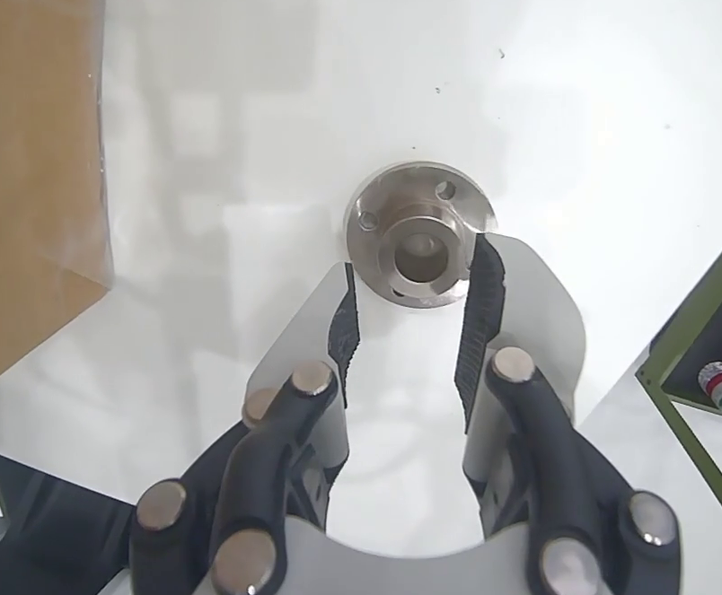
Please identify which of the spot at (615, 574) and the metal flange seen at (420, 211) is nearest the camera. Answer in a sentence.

That's the spot at (615, 574).

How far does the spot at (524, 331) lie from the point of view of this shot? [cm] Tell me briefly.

9.3 cm or so.

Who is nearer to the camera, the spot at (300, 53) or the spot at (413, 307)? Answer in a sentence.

The nearer one is the spot at (300, 53).

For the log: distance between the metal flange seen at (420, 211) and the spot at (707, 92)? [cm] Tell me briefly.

Looks like 10.4 cm.

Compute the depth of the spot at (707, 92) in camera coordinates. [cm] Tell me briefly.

Estimated at 11.9 cm.

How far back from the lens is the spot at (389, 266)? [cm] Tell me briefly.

About 15.5 cm.

